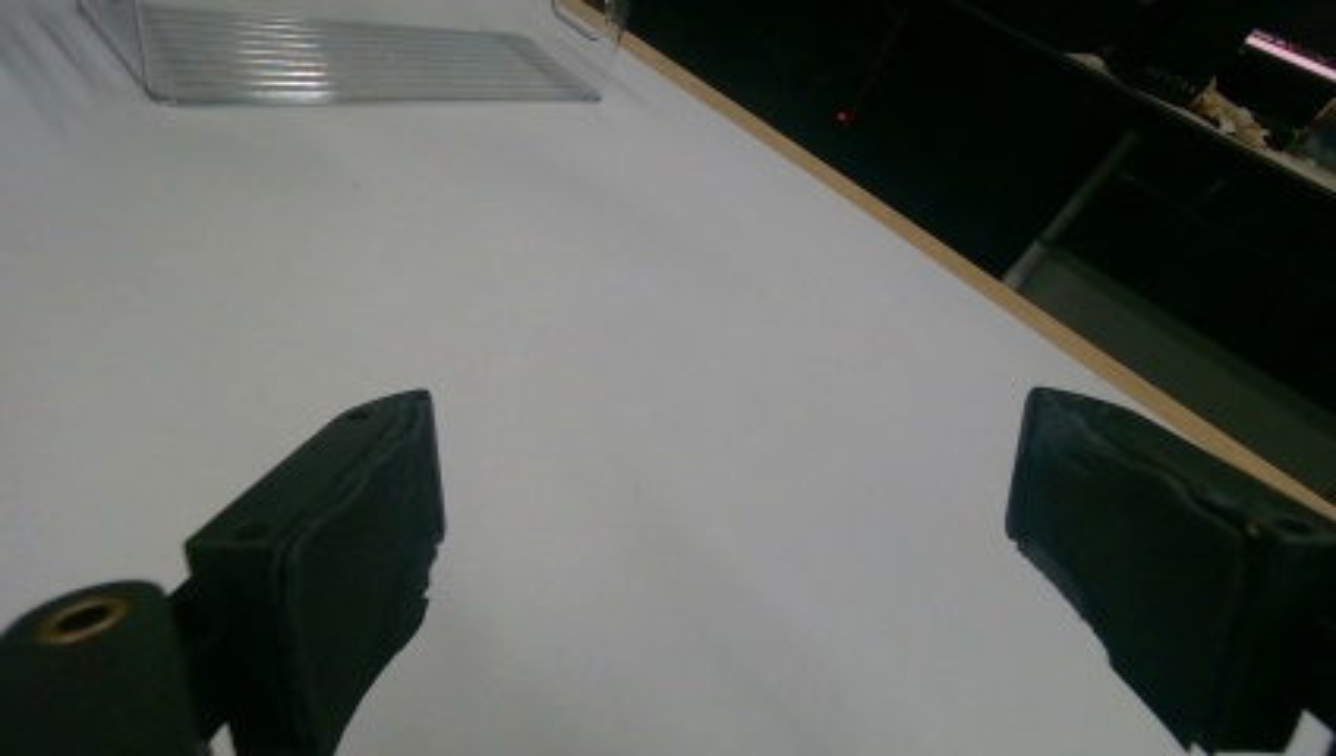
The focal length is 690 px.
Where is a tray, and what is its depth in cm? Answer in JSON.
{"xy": [338, 58], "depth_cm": 35.5}
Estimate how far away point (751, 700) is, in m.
0.17
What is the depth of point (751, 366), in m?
0.28
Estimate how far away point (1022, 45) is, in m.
0.99
